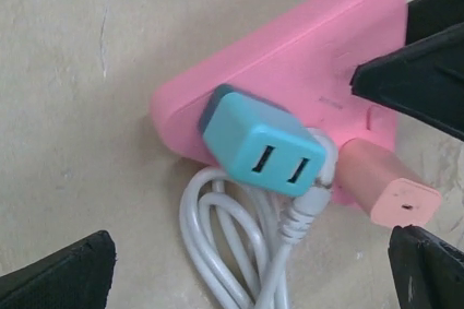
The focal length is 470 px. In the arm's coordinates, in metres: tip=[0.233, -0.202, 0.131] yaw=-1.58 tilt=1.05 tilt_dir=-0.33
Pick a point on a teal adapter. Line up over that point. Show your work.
Teal adapter: at (269, 153)
Spot straight below the gripper: (161, 226)
Error right in the image ~ 0.017 m
Error up in the image ~ 0.030 m
Image right, in the arm's axes = (cos(yaw), sin(yaw)) = (cos(-1.58), sin(-1.58)) = (-0.009, -1.000)
Image up, in the arm's axes = (-sin(yaw), cos(yaw)) = (1.000, -0.009)
Move = error right * image right + error up * image up = 0.017 * (-0.009, -1.000) + 0.030 * (1.000, -0.009) = (0.030, -0.017) m
Goal = tip + move = (0.233, -0.202) + (0.030, -0.017) = (0.263, -0.219) m
Distance to move = sqrt(0.030**2 + (-0.017)**2) = 0.034 m
Lined up before the move (within 0.02 m)? 0.034 >= 0.02, so no
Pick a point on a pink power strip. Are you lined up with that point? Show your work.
Pink power strip: at (292, 62)
Spot straight below the gripper: (161, 226)
Error right in the image ~ 0.039 m
Error up in the image ~ 0.076 m
Image right, in the arm's axes = (cos(yaw), sin(yaw)) = (cos(-1.58), sin(-1.58)) = (-0.009, -1.000)
Image up, in the arm's axes = (-sin(yaw), cos(yaw)) = (1.000, -0.009)
Move = error right * image right + error up * image up = 0.039 * (-0.009, -1.000) + 0.076 * (1.000, -0.009) = (0.076, -0.040) m
Goal = tip + move = (0.233, -0.202) + (0.076, -0.040) = (0.309, -0.242) m
Distance to move = sqrt(0.076**2 + (-0.040)**2) = 0.086 m
Lined up (within 0.02 m)? 0.086 >= 0.02, so no
